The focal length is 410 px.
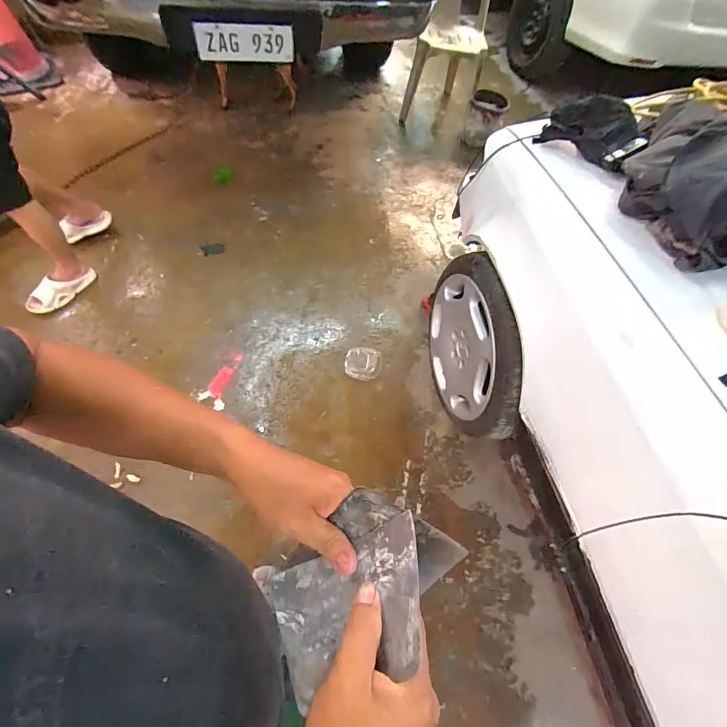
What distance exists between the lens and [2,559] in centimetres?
21.3

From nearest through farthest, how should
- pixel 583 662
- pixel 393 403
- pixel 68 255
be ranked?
pixel 583 662, pixel 393 403, pixel 68 255

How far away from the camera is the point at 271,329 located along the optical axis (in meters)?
1.810

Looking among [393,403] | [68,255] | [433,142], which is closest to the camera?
[393,403]

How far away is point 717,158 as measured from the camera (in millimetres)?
822

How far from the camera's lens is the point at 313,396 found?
1.678 metres

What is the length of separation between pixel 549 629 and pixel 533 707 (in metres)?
0.210

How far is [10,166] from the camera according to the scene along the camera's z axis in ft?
4.363

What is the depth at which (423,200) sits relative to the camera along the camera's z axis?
225.0 centimetres

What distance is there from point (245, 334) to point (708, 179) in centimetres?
156.0

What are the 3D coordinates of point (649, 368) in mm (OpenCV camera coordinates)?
(590, 11, 849)

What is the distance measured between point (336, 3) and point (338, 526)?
2100mm

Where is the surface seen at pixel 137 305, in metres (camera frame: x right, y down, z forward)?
(-1.039, -0.269, 1.891)

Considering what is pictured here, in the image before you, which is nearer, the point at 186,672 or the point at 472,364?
the point at 186,672

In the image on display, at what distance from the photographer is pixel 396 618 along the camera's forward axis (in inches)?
10.98

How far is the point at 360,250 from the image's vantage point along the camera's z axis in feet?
6.981

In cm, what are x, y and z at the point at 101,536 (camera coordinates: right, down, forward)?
(-17.8, 11.8, 27.9)

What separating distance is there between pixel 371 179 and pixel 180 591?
251.2cm

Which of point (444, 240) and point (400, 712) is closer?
point (400, 712)

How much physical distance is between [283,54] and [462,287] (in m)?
1.406

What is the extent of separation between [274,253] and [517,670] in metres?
1.976

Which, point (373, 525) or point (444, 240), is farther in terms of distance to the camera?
point (444, 240)

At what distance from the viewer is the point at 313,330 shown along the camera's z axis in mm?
1850
